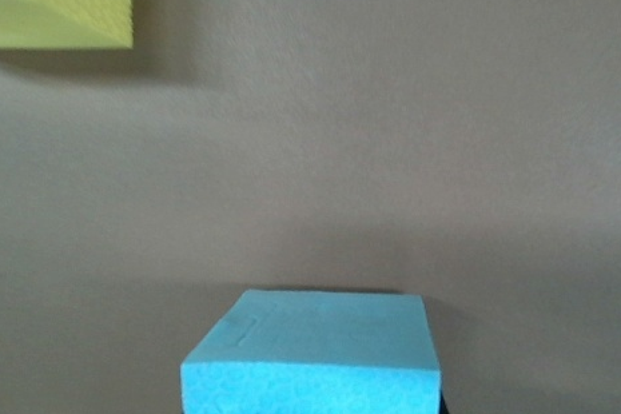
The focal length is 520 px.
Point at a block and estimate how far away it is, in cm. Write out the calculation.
Pixel: (311, 387)
Edge pixels: (183, 409), (438, 409)
Apparent size = 438 - 183 = 255 px
Actual size ≈ 5.9 cm
Distance = focal length × actual size / apparent size = 520 × 5.9 / 255 = 12.0 cm
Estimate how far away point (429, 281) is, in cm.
18.2
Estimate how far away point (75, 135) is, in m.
0.181
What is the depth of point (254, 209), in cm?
18.1
